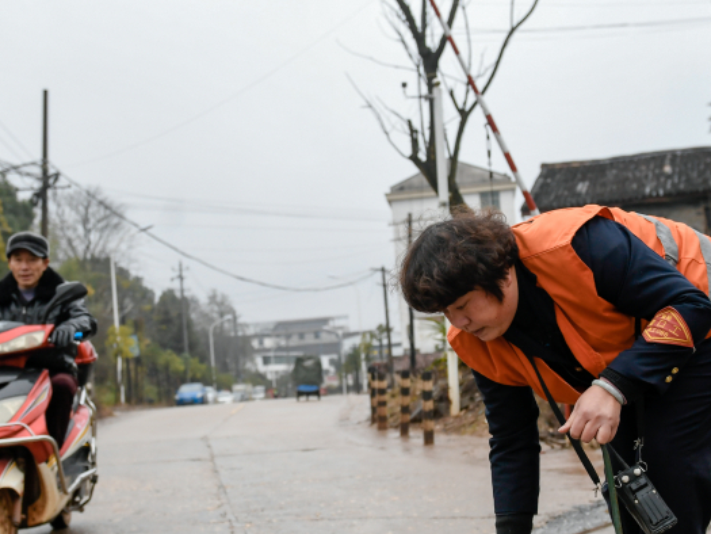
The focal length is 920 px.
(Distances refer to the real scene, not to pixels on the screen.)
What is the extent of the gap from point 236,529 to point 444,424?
7.58 meters

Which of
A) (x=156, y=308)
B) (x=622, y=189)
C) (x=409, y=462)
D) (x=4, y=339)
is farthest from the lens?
(x=156, y=308)

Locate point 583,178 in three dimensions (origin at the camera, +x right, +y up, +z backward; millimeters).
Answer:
(9348, 3615, -38174)

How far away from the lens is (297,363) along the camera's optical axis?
60.3m

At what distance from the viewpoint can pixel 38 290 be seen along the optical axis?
5340 millimetres

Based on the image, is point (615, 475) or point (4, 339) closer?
point (615, 475)

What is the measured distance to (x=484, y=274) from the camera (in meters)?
2.27

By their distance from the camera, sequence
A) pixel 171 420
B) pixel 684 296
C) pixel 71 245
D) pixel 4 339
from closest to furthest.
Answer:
pixel 684 296, pixel 4 339, pixel 171 420, pixel 71 245

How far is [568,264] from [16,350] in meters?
3.32

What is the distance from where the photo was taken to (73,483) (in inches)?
198

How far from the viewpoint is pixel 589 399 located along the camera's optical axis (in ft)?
7.26

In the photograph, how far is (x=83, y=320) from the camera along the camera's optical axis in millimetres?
5020

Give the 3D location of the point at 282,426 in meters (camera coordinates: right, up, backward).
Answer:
(-1.19, -2.58, -14.74)

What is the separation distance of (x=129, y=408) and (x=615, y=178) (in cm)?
2097

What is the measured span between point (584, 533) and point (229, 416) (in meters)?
14.1

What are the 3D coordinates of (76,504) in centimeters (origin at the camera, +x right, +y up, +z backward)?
(-163, -139, -529)

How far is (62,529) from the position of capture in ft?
18.1

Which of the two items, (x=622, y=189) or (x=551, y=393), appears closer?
(x=551, y=393)

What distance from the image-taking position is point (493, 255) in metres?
2.29

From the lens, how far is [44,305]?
5235mm

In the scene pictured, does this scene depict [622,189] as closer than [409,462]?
No

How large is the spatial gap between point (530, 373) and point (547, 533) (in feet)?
9.50

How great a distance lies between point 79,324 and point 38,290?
1.80 feet
